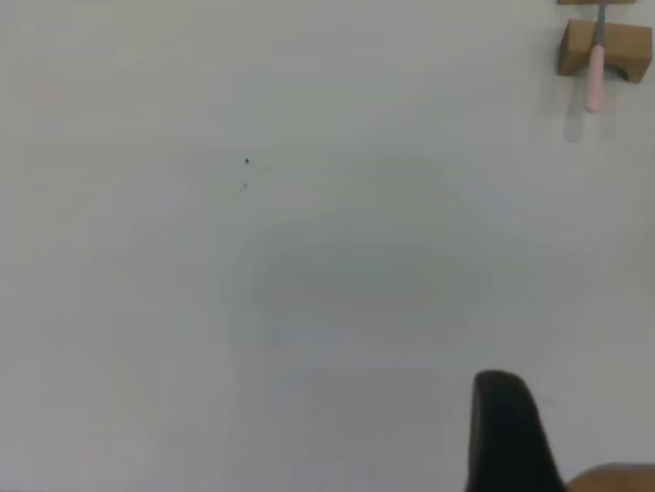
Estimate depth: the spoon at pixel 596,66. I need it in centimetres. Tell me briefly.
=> Close to 54.2 cm.
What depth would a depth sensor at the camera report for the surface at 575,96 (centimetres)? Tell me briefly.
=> 56.8 cm, roughly.
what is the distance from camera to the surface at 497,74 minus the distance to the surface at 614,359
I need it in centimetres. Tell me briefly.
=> 10.5 cm more distance.
